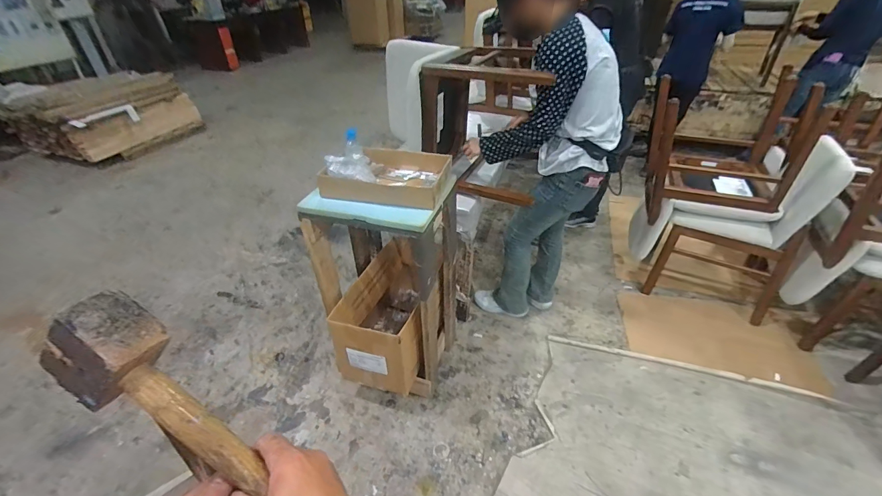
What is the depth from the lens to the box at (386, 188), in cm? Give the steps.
Edges: (320, 171), (443, 183)
Physical size across the line of sight ~ 39.3 cm
Size in the image = sqrt((443 - 320)**2 + (183 - 171)**2) = 124 px
Focal length ~ 380 px
Distance = focal length * physical size / size in the image = 380 * 39.3 / 124 = 120.4 cm
